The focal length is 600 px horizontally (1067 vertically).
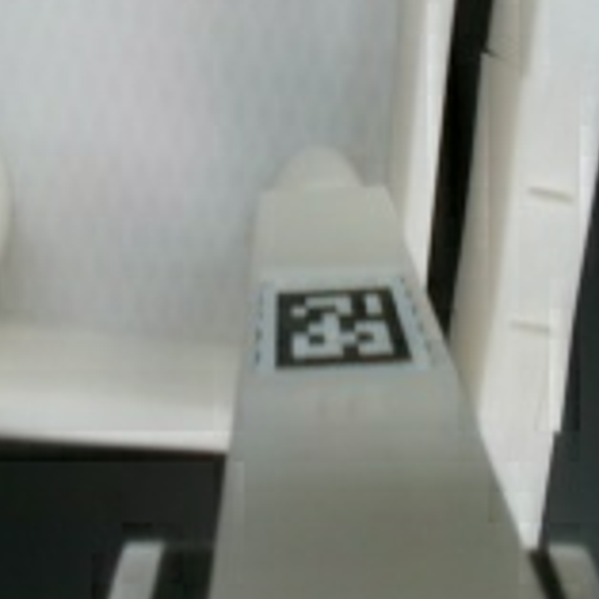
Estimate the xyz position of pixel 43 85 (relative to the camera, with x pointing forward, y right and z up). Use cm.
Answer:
(16.7, -7.0, 3.3)

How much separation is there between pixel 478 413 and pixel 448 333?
0.03m

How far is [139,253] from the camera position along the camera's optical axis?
17.7 centimetres

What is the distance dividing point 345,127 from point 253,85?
0.03 m

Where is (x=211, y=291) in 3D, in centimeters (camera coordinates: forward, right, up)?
(18.0, -2.6, 0.1)

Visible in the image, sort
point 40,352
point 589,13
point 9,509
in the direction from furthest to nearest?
point 9,509, point 40,352, point 589,13

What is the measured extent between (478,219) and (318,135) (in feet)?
0.16

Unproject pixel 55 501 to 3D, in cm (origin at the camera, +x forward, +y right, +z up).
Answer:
(19.3, -7.7, -3.6)

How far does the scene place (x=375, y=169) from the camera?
0.573ft

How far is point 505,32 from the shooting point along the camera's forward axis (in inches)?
6.32

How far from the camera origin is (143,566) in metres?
0.09

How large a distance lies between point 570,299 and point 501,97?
0.114ft

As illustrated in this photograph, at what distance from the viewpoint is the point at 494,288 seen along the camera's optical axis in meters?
0.16

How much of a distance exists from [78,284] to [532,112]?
0.13 m

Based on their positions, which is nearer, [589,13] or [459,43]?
[589,13]

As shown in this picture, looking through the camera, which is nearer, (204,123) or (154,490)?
(204,123)

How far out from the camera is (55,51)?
6.51 inches

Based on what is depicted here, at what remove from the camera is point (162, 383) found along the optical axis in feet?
0.54

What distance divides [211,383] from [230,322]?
0.059 feet

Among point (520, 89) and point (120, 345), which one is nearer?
point (520, 89)

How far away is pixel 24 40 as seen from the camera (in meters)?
0.16

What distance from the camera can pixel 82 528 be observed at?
0.20 meters

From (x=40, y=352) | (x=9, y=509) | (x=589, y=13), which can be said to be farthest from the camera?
(x=9, y=509)
